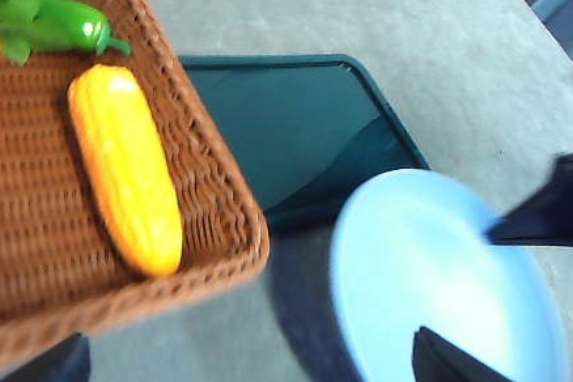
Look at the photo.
How far does the arm still need to advance before the fingertips are even with the brown woven wicker basket at (219, 169)? 9.5 in
Do you know how far the fingertips are from the dark rectangular tray at (296, 130)? 15.8 in
Must the jaws be moved left so they line up with the brown woven wicker basket at (219, 169)? (Y/N) Y
